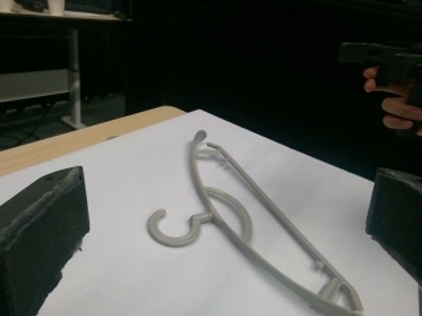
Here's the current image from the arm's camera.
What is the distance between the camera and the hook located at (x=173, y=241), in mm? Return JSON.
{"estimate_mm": 340}

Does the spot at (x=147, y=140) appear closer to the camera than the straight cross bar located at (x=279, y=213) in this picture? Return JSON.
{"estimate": false}

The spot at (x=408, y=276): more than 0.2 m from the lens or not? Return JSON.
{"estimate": true}

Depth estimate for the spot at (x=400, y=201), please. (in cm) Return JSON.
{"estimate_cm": 8.0}

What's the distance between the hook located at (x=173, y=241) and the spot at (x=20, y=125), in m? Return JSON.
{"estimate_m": 1.974}

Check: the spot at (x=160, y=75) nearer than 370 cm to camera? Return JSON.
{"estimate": true}

